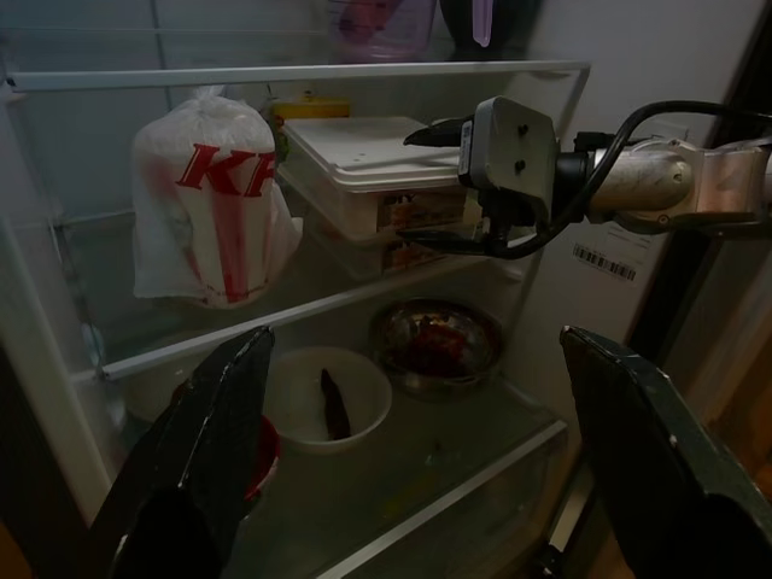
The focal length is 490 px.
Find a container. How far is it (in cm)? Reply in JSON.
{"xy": [370, 30], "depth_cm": 40.4}
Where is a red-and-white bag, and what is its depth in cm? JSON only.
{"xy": [218, 234], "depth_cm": 35.8}
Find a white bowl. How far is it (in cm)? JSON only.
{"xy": [293, 407], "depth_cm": 57.7}
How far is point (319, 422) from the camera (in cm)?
57.3
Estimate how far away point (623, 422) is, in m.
0.083
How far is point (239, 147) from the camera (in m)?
0.336
